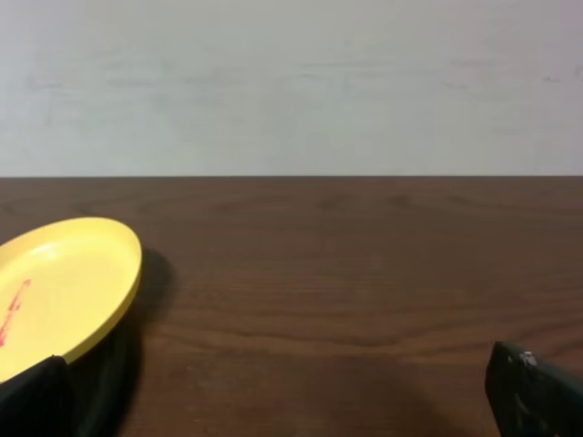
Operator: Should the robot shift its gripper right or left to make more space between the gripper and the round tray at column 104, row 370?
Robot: right
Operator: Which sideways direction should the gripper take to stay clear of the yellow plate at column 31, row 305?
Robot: right
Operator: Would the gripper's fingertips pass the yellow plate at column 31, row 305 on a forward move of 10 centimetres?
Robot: nope
